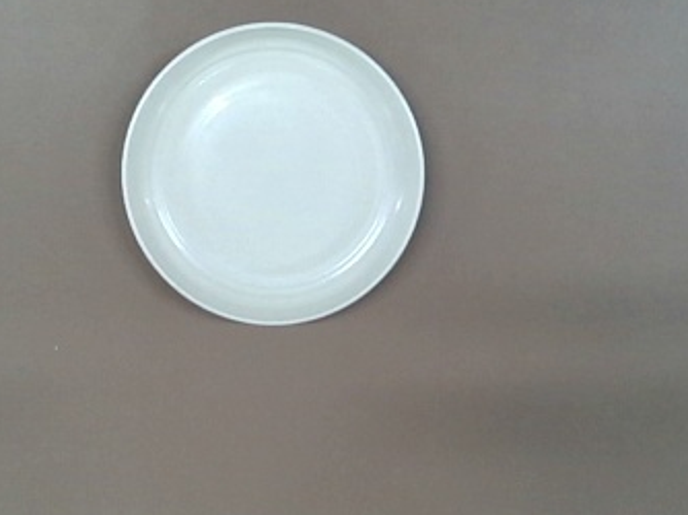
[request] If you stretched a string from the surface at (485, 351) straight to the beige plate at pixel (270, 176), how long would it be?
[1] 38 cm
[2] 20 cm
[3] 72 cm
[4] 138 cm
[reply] [2] 20 cm
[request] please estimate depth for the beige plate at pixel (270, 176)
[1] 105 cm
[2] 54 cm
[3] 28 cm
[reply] [2] 54 cm
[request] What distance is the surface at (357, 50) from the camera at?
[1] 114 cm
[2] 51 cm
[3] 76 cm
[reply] [2] 51 cm
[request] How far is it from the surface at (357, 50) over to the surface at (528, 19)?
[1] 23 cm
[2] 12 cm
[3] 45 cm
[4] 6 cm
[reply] [2] 12 cm
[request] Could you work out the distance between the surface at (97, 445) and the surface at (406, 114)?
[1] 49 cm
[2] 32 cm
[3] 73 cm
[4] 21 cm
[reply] [2] 32 cm
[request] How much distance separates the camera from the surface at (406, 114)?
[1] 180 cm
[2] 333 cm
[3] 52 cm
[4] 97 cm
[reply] [3] 52 cm
